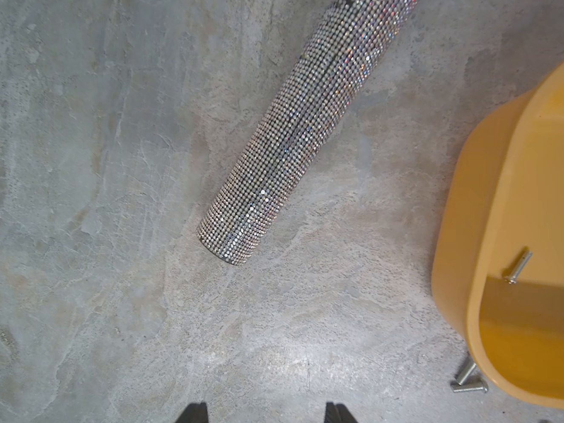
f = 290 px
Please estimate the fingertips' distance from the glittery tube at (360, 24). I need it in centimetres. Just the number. 16.9
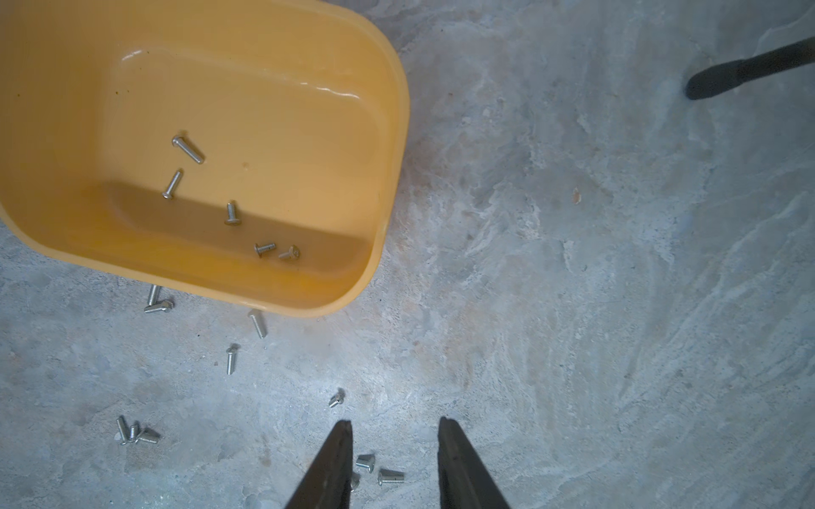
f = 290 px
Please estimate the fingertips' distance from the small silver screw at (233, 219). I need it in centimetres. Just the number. 20.6
